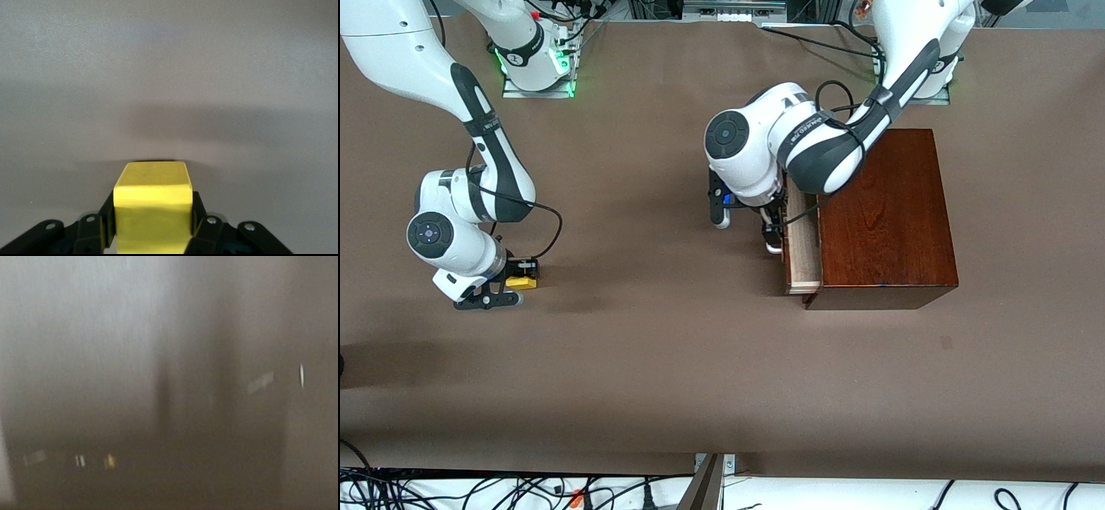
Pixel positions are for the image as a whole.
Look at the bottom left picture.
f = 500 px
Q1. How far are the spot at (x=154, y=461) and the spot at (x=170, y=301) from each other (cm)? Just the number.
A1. 9.7

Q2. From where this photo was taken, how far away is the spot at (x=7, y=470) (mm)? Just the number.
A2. 320

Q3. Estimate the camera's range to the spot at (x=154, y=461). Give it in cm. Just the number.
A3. 30.8

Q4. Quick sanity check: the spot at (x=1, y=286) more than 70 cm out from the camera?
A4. no

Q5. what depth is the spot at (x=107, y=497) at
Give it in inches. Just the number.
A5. 12.6

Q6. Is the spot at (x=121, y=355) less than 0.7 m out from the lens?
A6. yes

